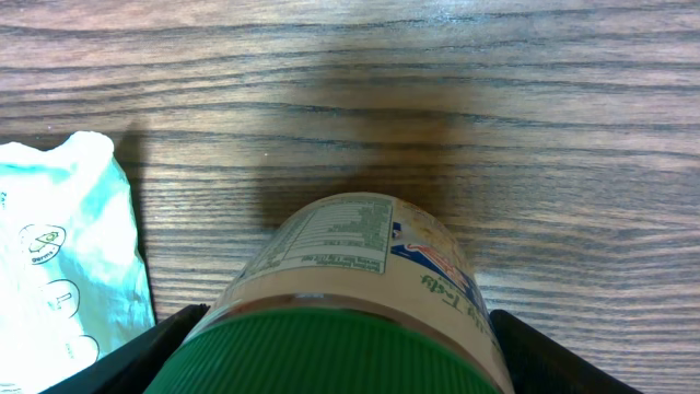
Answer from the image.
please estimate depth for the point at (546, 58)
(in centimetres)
9.2 cm, roughly.
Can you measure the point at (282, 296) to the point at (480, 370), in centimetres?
Roughly 3.7 cm in a straight line.
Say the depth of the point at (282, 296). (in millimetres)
64 mm from the camera.
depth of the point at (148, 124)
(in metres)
That's 0.114 m.
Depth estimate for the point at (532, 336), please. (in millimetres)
About 74 mm.
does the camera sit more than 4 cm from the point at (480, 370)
yes
